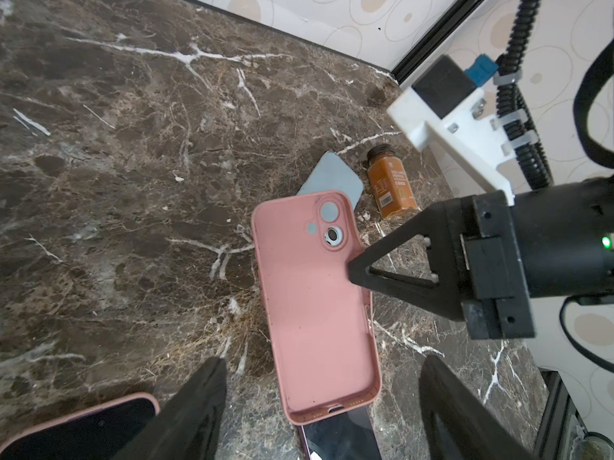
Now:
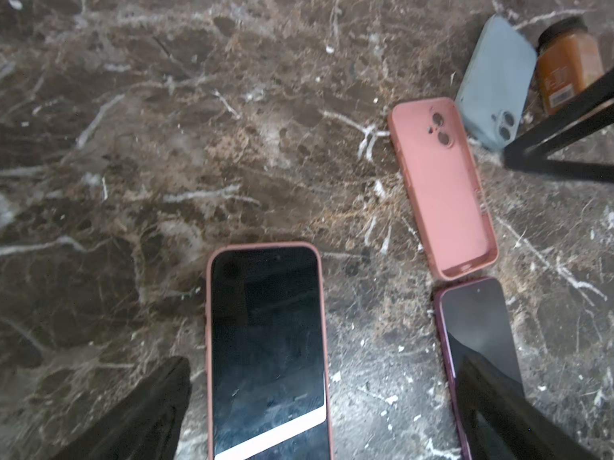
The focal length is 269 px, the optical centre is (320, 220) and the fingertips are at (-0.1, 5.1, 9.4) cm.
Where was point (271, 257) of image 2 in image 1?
[92, 425]
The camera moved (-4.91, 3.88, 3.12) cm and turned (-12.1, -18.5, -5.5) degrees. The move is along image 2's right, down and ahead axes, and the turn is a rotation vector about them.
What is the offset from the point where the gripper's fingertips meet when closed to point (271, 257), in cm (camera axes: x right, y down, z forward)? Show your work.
Same point in image 1: (92, 425)
Lens distortion: small
Without the rotation = (92, 425) rotated by (12.1, 18.5, 5.5) degrees = (216, 308)
Shift in x = 216 - 271 = -55 px
Pixels from centre = 216 - 320 = -104 px
Depth = (focal length · move right - pixels from centre · move ahead) / shift = (269 · (-4.91) - (-104) · 3.12) / (-55) = (-1320.79 - (-324.48)) / (-55) = -996.31 / (-55) = 18.1 cm
Right of the camera = (x - centre x) · depth / focal length = (271 - 320) · 18.1 / 269 = -3.3 cm
Down from the camera = (y - centre y) · depth / focal length = (257 - 220) · 18.1 / 269 = 2.5 cm
From the fingertips = (right, down, depth) - fingertips = (-3.3, 2.5, 18.1) - (-0.1, 5.1, 9.4) = (-3.2, -2.6, 8.7) cm
Between the fingers? no
